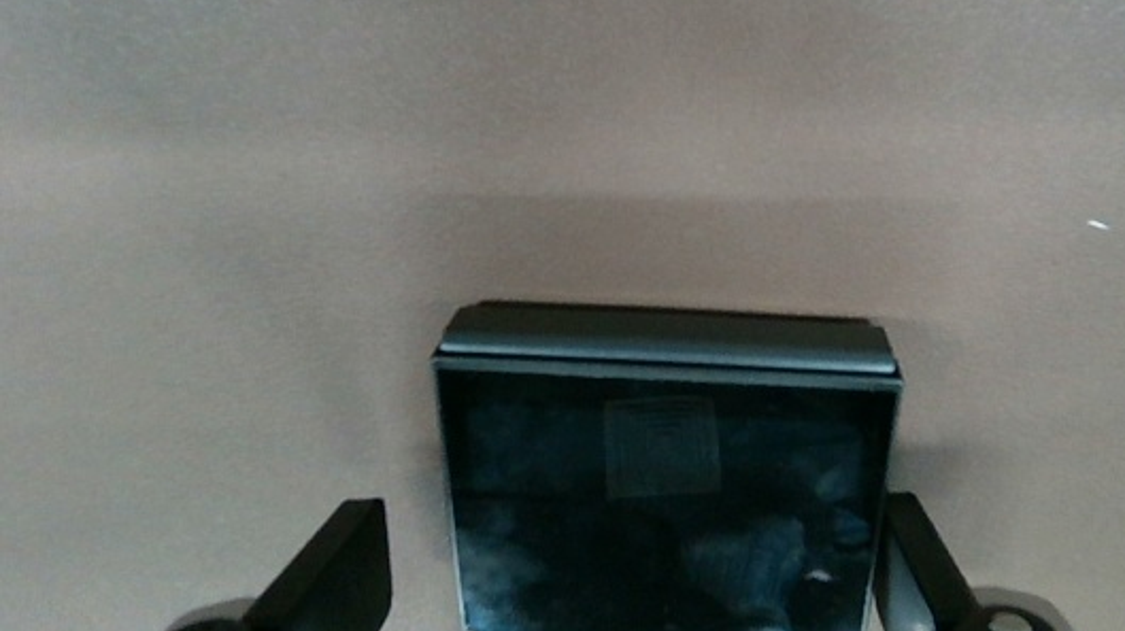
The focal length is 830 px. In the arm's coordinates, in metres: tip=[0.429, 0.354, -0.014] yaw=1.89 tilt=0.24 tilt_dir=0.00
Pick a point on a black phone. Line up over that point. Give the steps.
Black phone: at (664, 530)
Where the gripper would land: (631, 510)
Offset right in the picture ~ 0.009 m
Offset up in the picture ~ 0.016 m (measured in the arm's xy plane; from this camera angle, the point appears below the landing spot)
Picture right, in the arm's axes = (cos(yaw), sin(yaw)) = (cos(1.89), sin(1.89)) = (-0.314, 0.949)
Picture up, in the arm's axes = (-sin(yaw), cos(yaw)) = (-0.949, -0.314)
Move = offset right * picture right + offset up * picture up = 0.009 * (-0.314, 0.949) + 0.016 * (-0.949, -0.314) = (-0.018, 0.004) m
Goal = tip + move = (0.429, 0.354) + (-0.018, 0.004) = (0.411, 0.358) m
Distance to move = sqrt((-0.018)**2 + 0.004**2) = 0.018 m
Lined up to begin with (within 0.02 m)? 0.018 < 0.02, so yes
